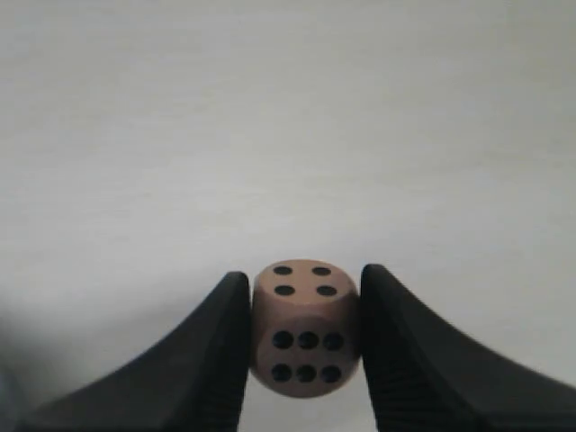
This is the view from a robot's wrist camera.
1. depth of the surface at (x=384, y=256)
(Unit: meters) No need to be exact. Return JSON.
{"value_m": 0.28}
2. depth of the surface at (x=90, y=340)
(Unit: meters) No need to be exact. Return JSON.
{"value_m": 0.23}
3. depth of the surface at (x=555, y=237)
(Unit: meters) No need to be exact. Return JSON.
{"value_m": 0.32}
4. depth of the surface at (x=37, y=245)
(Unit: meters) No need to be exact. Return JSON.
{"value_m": 0.23}
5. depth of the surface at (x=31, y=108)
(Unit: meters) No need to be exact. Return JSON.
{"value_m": 0.24}
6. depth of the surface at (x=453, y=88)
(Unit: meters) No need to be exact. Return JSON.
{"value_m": 0.31}
